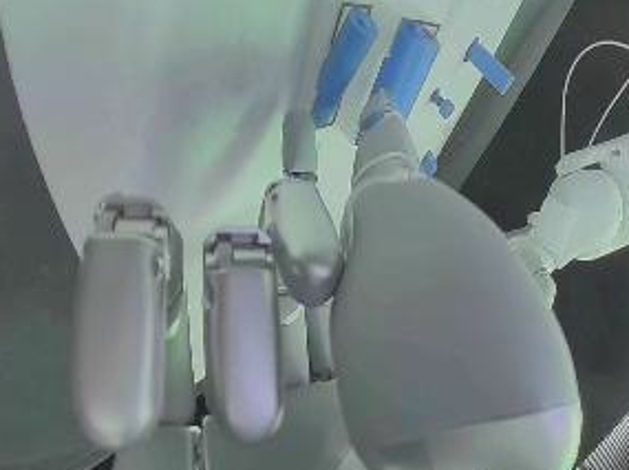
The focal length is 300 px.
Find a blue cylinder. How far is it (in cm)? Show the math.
Pixel: (411, 54)
Opposite edges: (387, 59), (425, 76)
Span in pixels = sqrt((425 - 387)^2 + (76 - 59)^2) = 42 px
Physical span: about 2.1 cm
Depth = focal length * physical span / span in pixels = 300 * 2.1 / 42 = 15.0 cm
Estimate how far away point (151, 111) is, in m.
0.090
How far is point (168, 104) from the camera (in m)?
0.094
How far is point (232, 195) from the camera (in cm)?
15.2
